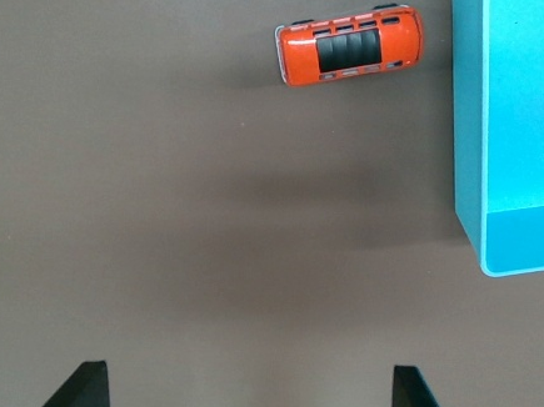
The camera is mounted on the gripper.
Input: The spot at pixel column 295, row 237 — depth (millimeters)?
Output: 515 millimeters
Input: So how far is the spot at pixel column 241, row 262 from the spot at pixel column 430, row 239 (millimeters)?
Output: 204 millimeters
Input: The spot at pixel column 430, row 239 is how far from the camera (millimeters)?
Output: 511 millimeters
Input: What's the camera's distance to the spot at pixel column 35, row 320 (millimeters)?
Output: 567 millimeters
